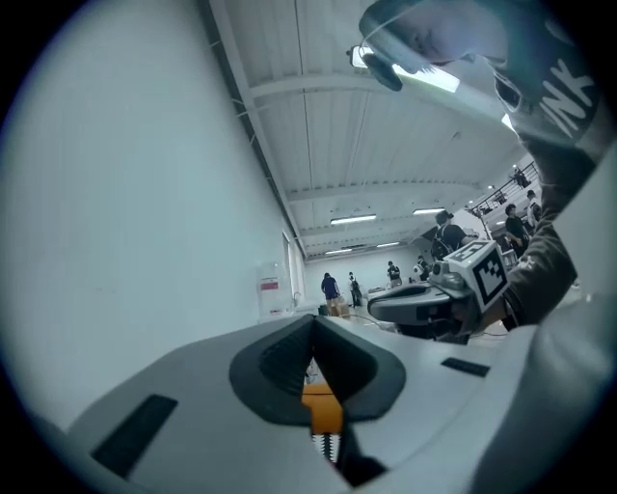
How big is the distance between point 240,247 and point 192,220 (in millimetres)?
505

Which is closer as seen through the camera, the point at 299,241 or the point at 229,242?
the point at 229,242

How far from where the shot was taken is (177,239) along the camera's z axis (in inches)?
19.02

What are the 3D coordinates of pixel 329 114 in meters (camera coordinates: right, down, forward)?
(0.228, -1.549, 1.359)

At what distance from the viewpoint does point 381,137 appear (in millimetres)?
1687

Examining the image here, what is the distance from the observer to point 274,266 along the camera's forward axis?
4.189ft

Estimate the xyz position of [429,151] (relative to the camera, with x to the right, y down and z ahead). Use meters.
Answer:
(2.105, -1.657, 1.862)

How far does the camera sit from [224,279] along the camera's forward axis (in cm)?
78.9

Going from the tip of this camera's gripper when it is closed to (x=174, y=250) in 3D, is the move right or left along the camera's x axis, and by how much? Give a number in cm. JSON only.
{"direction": "left", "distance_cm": 54.9}

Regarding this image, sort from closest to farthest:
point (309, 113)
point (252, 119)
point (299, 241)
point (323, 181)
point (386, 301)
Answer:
1. point (386, 301)
2. point (252, 119)
3. point (309, 113)
4. point (323, 181)
5. point (299, 241)

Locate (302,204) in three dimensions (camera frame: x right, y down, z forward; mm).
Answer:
(-161, -890, 3015)

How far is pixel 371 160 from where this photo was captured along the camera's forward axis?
212.3 cm

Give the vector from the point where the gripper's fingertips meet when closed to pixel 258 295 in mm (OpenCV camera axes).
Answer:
(-454, 383, 1088)

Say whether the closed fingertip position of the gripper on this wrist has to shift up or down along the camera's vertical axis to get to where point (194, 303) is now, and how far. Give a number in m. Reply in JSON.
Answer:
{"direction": "down", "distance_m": 0.199}

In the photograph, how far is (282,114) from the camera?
1297mm

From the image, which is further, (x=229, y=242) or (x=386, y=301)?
(x=229, y=242)

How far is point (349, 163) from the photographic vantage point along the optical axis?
2150mm

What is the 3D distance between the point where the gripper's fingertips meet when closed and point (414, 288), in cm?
21.2

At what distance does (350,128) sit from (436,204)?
12.627 ft

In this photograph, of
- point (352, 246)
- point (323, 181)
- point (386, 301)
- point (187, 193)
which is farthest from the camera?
point (352, 246)

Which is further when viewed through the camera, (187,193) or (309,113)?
(309,113)

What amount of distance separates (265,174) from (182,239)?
1835 mm

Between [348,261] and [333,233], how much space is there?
1.728 m

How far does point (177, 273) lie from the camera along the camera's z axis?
458 mm

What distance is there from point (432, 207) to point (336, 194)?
309.8cm

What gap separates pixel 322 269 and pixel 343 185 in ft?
11.472

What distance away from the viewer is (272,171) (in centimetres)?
190.3
